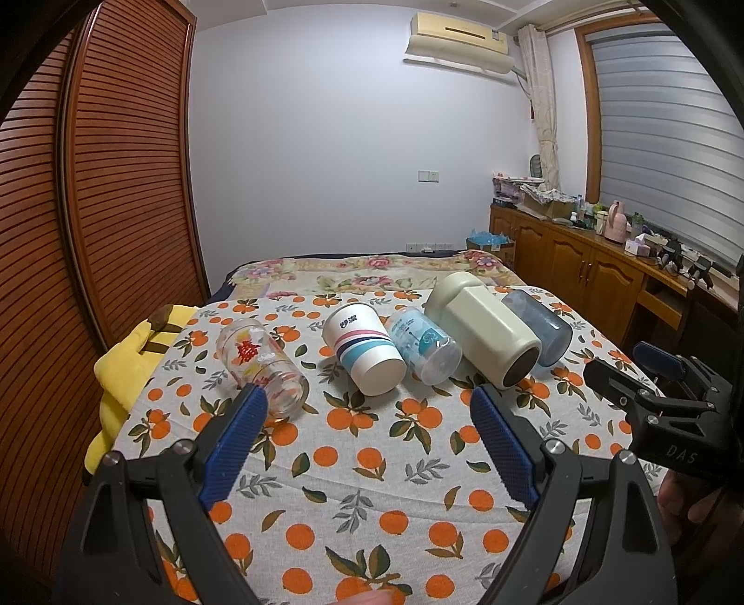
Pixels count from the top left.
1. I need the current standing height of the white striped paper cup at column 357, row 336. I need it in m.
0.065 m
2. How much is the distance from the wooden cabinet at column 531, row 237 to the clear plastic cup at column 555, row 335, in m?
1.802 m
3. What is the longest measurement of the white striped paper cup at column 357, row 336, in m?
0.102 m
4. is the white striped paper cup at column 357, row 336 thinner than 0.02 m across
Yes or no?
no
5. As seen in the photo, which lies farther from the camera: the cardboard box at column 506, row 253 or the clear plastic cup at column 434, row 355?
the cardboard box
